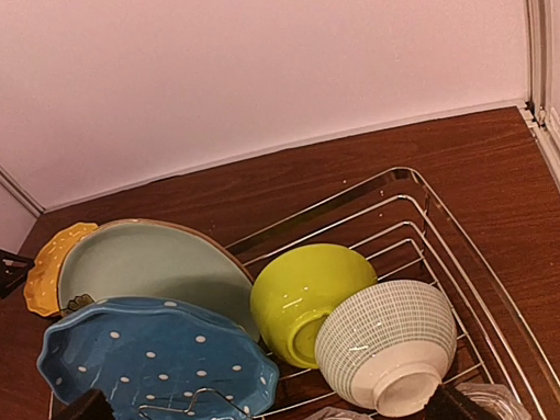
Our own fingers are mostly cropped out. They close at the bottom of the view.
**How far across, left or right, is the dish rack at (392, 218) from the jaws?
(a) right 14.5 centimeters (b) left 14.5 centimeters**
(a)

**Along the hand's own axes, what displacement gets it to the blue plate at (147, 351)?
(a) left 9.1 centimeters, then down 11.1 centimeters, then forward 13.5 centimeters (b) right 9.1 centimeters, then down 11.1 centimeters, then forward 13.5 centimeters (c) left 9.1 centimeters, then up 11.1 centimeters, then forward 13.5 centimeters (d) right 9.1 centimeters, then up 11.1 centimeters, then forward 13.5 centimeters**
(a)

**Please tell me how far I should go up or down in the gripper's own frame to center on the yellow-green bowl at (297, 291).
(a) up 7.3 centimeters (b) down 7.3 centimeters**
(b)

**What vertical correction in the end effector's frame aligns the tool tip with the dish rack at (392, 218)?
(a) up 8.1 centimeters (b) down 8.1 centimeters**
(b)

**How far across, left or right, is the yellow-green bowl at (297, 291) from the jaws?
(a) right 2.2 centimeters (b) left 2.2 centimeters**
(a)

